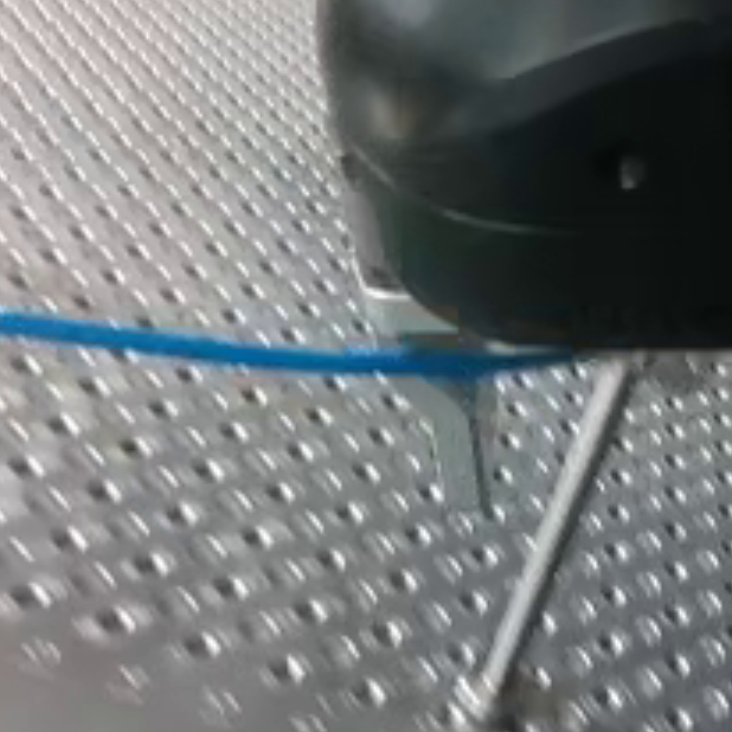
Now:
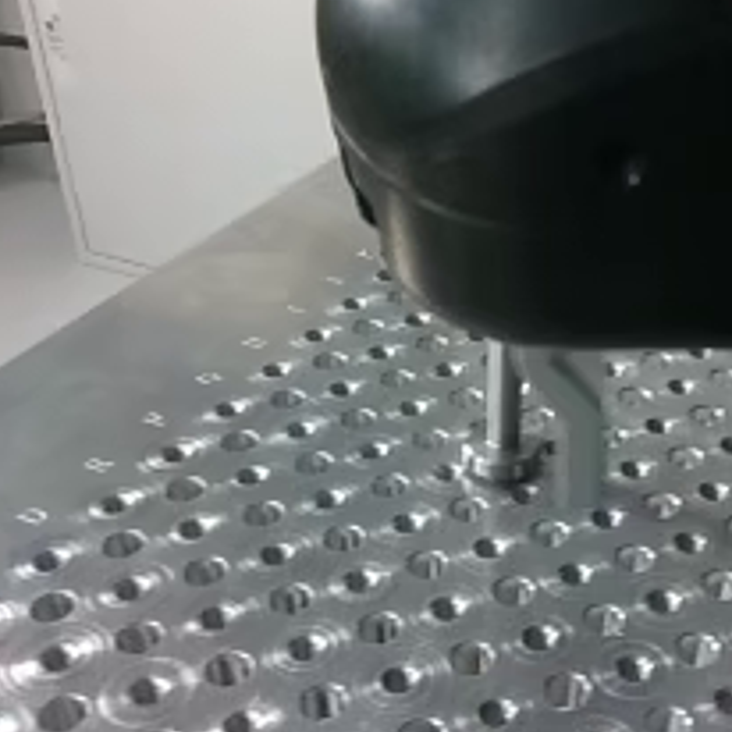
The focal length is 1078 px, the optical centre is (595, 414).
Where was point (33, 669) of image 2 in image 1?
out of view
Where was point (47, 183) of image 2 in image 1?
out of view
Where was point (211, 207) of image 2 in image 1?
out of view
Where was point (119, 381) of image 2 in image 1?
out of view
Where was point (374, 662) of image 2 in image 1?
out of view
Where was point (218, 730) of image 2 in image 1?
out of view
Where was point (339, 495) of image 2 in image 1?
out of view
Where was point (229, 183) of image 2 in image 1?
out of view
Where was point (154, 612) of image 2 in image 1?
out of view
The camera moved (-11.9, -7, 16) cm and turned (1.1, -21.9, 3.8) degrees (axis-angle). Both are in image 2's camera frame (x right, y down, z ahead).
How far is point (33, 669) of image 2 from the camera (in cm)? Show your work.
In image 1: out of view, so can't triangulate
Depth by eye ~ 20.1 cm
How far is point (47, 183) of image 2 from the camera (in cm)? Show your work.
In image 1: out of view, so can't triangulate
Depth by eye ~ 186.3 cm
